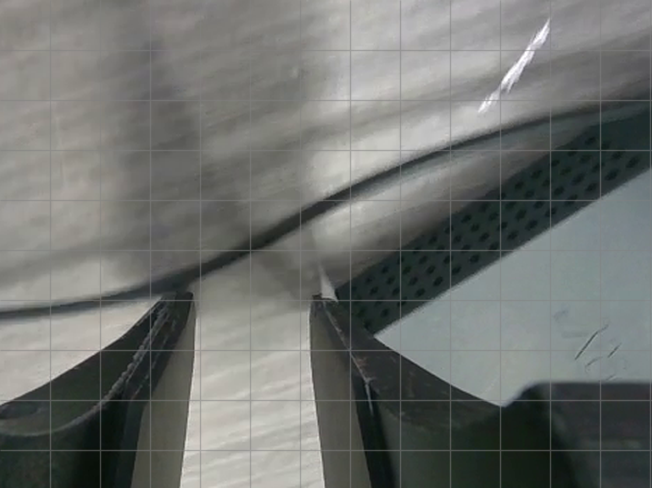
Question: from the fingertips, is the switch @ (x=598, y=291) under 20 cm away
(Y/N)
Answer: Y

